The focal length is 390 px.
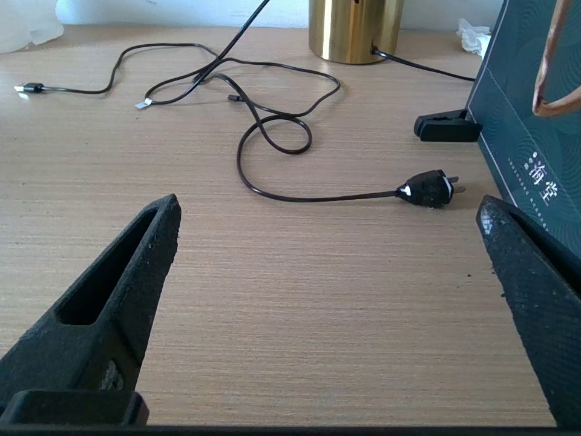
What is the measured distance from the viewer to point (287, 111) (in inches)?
16.89

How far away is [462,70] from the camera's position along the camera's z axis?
0.49 meters

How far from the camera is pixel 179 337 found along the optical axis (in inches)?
9.79

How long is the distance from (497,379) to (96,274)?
0.23 meters

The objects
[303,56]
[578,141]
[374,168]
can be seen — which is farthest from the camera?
[303,56]

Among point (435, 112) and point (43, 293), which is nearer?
point (43, 293)

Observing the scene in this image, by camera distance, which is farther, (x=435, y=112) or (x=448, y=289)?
(x=435, y=112)

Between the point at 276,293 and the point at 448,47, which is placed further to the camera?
the point at 448,47

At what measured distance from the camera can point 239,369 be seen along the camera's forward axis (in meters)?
0.23

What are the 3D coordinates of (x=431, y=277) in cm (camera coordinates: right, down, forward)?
(10.0, 4.2, 27.6)

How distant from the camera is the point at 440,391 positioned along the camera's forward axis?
222 millimetres

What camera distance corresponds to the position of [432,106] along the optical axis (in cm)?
42.6

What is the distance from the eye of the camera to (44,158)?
0.37m

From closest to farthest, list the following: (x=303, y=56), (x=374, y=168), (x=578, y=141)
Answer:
(x=578, y=141), (x=374, y=168), (x=303, y=56)

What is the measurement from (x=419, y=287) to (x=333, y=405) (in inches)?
3.96

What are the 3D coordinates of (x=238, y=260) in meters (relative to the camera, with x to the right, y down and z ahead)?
(-0.039, 0.031, 0.289)

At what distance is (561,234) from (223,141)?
11.57 inches

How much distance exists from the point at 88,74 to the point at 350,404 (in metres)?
0.48

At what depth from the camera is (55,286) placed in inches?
10.80

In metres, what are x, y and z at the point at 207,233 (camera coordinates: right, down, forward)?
(-0.065, 0.012, 0.307)

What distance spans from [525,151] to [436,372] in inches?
7.43

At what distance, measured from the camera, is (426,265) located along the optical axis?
0.926 ft

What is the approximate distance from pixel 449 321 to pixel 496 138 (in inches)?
7.42
